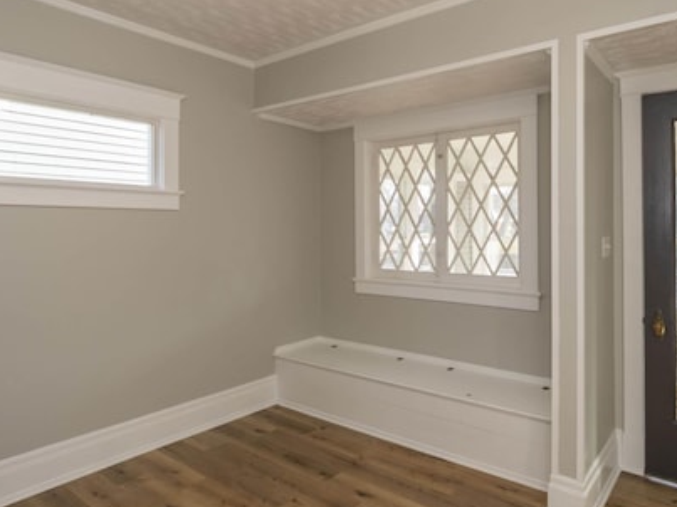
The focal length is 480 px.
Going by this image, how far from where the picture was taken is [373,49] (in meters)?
2.82

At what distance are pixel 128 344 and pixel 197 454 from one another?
0.80 metres

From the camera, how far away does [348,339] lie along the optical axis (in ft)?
13.4

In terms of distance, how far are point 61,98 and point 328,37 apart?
156 centimetres

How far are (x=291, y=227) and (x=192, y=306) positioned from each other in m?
1.03

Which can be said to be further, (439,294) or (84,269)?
(439,294)

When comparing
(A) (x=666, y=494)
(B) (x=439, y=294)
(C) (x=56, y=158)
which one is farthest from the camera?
(B) (x=439, y=294)

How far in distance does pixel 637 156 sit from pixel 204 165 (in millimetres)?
2749

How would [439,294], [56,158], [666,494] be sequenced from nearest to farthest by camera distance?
[666,494], [56,158], [439,294]

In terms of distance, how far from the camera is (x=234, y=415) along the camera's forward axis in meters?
3.63

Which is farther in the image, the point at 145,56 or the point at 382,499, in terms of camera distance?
the point at 145,56

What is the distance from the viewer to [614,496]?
2417mm

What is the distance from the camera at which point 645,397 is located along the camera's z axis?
2.56 meters

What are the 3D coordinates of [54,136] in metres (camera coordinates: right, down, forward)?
(-1.55, -0.65, 2.82)

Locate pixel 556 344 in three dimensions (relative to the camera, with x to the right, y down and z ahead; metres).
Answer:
(1.05, 0.44, 2.20)

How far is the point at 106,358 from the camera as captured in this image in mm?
3029

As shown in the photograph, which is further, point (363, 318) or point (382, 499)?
point (363, 318)

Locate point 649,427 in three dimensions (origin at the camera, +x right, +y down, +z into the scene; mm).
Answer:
(1755, 978, 2549)

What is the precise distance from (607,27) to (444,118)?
143cm

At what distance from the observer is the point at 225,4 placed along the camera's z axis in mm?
2661

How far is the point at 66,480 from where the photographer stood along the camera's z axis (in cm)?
286

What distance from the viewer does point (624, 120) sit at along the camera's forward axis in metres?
2.52

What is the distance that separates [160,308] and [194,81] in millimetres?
1524
